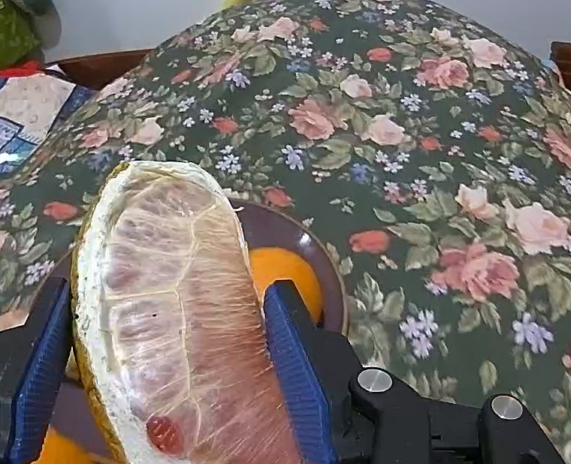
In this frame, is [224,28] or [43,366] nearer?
[43,366]

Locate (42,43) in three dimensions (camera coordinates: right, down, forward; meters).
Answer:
(-0.937, -0.747, 1.544)

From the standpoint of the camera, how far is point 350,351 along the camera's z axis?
0.095 metres

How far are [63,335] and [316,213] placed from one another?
261mm

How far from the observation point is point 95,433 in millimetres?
208

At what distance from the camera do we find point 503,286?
27.3cm

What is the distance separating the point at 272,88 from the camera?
1.552ft

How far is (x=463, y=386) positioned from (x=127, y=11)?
5.211 ft

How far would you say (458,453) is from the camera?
73 mm

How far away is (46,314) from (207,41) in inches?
21.86

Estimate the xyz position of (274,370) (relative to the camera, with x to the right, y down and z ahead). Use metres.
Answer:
(-0.001, 0.031, 0.103)

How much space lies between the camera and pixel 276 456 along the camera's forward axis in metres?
0.096

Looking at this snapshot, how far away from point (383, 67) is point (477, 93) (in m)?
0.109

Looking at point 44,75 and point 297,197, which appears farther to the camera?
point 44,75

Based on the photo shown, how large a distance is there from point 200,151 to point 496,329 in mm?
301

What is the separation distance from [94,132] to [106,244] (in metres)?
0.452

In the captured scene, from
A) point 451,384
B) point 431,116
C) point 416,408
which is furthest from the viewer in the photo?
point 431,116

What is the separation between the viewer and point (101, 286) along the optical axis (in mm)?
97

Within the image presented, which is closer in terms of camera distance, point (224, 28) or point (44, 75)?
point (224, 28)

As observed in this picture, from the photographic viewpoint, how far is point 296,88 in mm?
466

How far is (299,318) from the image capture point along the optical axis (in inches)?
4.09

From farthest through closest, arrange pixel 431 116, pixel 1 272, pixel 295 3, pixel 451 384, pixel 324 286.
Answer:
pixel 295 3, pixel 431 116, pixel 1 272, pixel 324 286, pixel 451 384

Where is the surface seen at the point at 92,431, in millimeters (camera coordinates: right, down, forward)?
(-93, 106, 210)
